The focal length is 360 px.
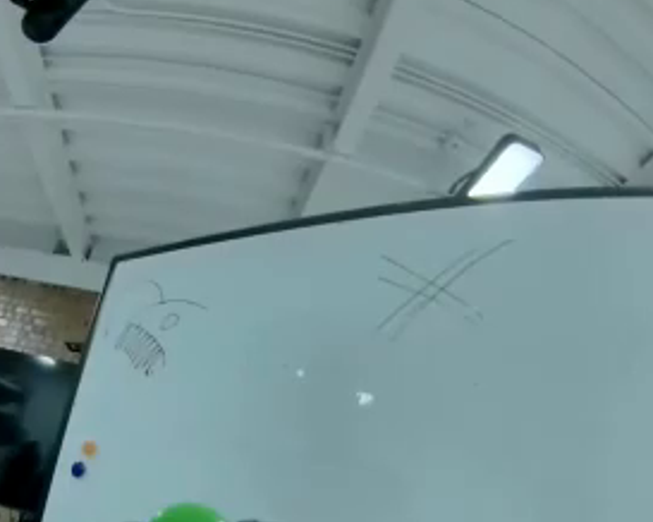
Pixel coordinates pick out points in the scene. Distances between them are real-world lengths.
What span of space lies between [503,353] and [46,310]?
252.2 cm

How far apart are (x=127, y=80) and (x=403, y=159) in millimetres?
1383

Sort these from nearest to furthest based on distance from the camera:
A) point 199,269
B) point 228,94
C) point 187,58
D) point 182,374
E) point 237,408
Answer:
point 237,408 → point 182,374 → point 199,269 → point 187,58 → point 228,94

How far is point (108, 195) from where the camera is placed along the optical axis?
2.012 metres

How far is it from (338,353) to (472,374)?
0.554 ft

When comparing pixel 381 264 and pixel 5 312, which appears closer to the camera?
pixel 381 264

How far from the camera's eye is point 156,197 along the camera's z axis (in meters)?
2.075

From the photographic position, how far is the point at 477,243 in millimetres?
547

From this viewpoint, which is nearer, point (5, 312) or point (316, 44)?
point (316, 44)

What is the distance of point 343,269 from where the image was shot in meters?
0.562

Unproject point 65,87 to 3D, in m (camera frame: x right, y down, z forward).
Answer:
(-1.172, -0.927, 1.432)

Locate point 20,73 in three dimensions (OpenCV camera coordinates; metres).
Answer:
(-1.216, -0.913, 1.165)

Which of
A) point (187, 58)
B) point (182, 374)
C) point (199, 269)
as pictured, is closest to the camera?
point (182, 374)

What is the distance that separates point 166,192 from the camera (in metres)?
2.057

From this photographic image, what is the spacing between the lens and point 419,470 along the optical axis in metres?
0.384

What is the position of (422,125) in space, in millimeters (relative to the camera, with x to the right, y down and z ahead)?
(467, -637, 1807)

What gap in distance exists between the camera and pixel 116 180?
1.937m

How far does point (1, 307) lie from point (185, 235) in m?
1.412

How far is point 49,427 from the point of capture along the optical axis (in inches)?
41.40

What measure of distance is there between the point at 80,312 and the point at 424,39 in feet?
7.897

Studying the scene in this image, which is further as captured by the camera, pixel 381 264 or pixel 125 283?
pixel 125 283

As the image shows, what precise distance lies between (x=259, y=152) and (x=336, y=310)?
1.544 m

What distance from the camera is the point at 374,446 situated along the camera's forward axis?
406mm
